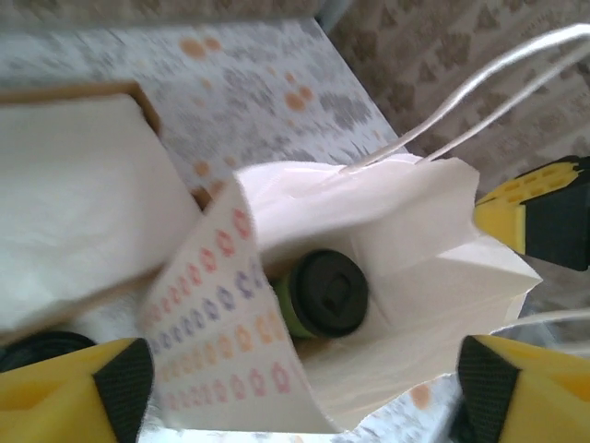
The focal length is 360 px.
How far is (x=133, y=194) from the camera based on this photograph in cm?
36.2

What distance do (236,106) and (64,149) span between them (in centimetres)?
26.2

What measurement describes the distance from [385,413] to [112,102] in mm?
500

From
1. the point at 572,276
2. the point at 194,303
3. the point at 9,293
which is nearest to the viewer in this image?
the point at 194,303

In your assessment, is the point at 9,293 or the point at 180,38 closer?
the point at 9,293

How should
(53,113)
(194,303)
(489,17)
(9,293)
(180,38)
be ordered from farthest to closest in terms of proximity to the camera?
(489,17) → (180,38) → (53,113) → (9,293) → (194,303)

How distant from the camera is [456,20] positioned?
657 mm

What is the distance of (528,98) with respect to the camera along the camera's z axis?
0.63 metres

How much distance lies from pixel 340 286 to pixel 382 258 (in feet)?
0.15

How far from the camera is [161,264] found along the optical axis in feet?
1.14

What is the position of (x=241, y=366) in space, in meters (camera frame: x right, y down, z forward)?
(-0.029, 0.073, 0.182)

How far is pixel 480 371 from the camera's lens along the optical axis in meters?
0.08

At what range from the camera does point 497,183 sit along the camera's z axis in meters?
0.72

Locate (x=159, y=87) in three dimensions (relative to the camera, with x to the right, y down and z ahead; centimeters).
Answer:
(-18.9, -18.3, 48.5)

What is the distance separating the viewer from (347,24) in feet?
2.64

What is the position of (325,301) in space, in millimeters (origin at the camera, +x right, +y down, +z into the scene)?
(24, 68, 308)

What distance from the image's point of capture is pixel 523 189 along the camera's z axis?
0.767 feet

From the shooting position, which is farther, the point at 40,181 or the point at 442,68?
the point at 442,68

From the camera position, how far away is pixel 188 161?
1.515 ft

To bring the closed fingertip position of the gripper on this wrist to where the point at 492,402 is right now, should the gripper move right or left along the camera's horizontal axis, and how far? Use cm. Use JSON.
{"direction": "right", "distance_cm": 4.2}

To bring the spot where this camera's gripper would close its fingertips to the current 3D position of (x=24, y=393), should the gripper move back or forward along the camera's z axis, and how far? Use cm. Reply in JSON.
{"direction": "back", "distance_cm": 2.2}

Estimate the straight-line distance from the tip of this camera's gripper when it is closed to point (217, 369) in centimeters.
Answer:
13.4

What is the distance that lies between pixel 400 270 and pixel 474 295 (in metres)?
0.06

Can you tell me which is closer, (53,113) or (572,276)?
(53,113)

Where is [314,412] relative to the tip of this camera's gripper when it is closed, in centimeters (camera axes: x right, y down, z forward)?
(0.5, 4.2, 5.0)

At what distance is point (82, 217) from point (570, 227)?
1.244 feet

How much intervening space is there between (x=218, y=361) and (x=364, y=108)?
634 millimetres
